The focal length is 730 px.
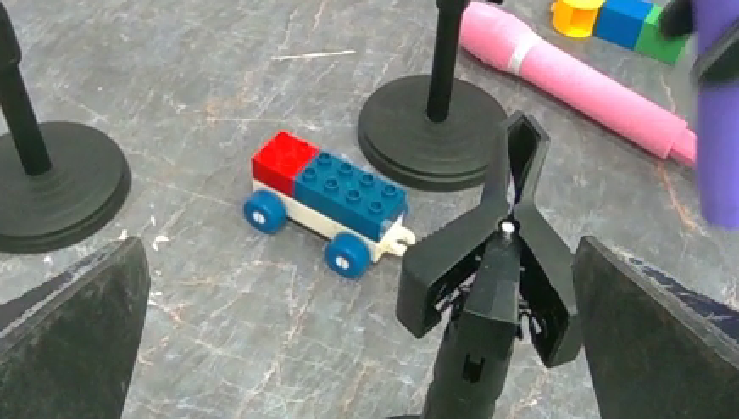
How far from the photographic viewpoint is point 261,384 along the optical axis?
1.348ft

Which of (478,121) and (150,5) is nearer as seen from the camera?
(478,121)

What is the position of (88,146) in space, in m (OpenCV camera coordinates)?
(-0.193, -0.043, 0.500)

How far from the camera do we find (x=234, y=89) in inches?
22.61

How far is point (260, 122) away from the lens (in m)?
0.550

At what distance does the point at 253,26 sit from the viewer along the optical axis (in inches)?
24.76

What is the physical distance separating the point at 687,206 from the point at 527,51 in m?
0.168

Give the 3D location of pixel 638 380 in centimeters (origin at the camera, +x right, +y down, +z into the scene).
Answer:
(4.2, 2.7, 11.6)

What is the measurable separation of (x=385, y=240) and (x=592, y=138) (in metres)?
0.208

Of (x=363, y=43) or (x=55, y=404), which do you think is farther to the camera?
(x=363, y=43)

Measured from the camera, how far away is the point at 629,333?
4.71 inches

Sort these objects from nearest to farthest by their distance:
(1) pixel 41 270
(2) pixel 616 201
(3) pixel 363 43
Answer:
(1) pixel 41 270
(2) pixel 616 201
(3) pixel 363 43

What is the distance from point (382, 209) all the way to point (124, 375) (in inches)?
11.99

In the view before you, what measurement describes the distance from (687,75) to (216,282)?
1.428 ft

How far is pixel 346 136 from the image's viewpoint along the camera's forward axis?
54.4 cm

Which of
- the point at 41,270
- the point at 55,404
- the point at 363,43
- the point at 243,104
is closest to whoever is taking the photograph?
the point at 55,404

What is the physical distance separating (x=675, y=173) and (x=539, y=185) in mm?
106

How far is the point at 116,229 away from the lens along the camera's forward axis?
47.5 cm

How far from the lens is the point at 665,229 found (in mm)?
504

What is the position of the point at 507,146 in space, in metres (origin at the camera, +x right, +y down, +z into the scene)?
(0.041, -0.019, 0.215)

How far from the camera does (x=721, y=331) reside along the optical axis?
96 mm

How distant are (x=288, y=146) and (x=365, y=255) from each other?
0.281ft

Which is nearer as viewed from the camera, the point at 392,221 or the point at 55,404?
the point at 55,404
